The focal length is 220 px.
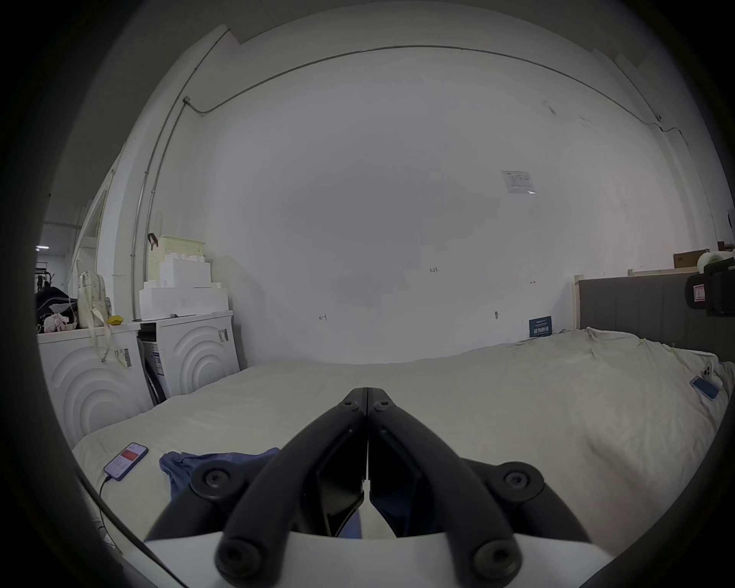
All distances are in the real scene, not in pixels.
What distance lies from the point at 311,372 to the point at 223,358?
1.892 ft

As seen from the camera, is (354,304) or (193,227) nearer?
(354,304)

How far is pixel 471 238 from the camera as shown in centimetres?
110.2

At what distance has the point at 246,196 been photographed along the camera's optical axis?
4.318 ft

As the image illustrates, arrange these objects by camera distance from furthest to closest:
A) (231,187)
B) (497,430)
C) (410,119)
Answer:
(231,187)
(410,119)
(497,430)

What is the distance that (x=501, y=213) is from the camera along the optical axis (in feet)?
3.508

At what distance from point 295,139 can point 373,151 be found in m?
0.608

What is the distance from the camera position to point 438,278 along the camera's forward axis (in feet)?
3.717

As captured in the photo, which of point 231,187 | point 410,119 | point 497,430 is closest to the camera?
point 497,430

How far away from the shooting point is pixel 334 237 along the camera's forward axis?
3.996 feet

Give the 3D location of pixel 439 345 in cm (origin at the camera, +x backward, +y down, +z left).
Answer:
(-113.1, 28.1, -39.2)

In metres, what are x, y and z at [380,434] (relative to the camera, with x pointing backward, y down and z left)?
(-0.074, 0.055, -0.005)

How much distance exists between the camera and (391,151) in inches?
45.58

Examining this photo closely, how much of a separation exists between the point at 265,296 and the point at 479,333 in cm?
130.8

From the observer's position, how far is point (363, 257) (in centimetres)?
119.4

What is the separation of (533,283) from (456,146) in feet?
3.202

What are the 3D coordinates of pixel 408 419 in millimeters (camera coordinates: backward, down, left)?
(-78, 50, -16)

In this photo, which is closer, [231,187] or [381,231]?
[381,231]

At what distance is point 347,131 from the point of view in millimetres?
1196

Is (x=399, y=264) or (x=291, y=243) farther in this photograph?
(x=291, y=243)

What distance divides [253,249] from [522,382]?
5.252ft

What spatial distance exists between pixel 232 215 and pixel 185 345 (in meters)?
0.997

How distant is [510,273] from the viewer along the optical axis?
1069 millimetres
